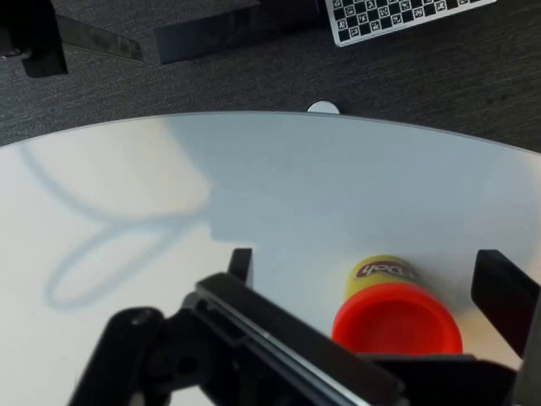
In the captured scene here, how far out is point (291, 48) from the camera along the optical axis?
966mm

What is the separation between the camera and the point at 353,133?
20.4cm

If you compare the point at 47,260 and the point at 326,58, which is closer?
the point at 47,260

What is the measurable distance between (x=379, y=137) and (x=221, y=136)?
0.262 ft

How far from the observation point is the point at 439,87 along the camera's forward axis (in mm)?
941

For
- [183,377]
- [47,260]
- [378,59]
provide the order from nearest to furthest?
[183,377] → [47,260] → [378,59]

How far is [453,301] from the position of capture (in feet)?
0.711

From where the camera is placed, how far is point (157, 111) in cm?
105.3

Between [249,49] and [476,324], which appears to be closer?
[476,324]

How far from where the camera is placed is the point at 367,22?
86.4cm

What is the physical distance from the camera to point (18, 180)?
23.9cm

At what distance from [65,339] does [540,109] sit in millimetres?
1031

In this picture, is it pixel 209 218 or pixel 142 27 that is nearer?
pixel 209 218

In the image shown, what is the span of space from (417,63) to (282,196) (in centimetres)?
85.1

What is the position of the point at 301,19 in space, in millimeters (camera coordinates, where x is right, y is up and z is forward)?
(70, 414, 934)

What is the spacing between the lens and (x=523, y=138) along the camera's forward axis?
939 mm

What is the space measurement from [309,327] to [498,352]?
0.580ft

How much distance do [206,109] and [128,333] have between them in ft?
3.219

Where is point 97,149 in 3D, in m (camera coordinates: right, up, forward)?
(-0.093, 0.029, 0.227)

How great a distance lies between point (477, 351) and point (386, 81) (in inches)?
32.88

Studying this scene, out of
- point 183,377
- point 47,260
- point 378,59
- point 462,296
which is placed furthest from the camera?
point 378,59

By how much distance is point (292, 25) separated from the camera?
941 millimetres

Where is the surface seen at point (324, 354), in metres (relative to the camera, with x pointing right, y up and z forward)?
(0.011, -0.031, 0.083)
